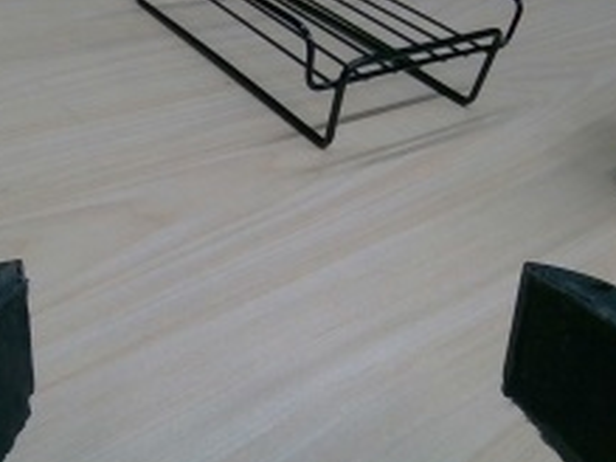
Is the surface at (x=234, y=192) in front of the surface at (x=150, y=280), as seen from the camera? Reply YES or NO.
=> NO.
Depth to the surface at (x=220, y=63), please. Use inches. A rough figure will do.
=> About 13 inches.
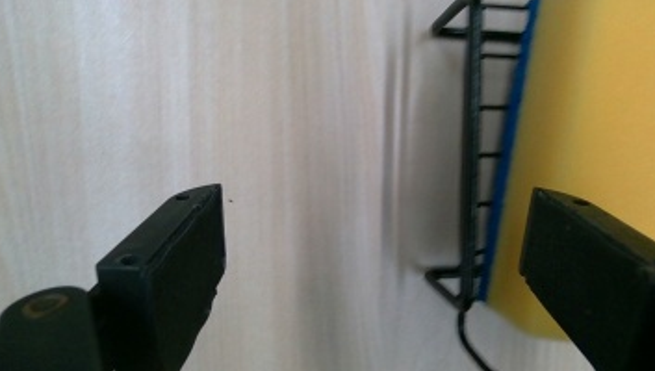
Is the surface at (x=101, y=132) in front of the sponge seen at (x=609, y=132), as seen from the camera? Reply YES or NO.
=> NO.
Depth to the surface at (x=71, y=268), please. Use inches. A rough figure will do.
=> About 6 inches.
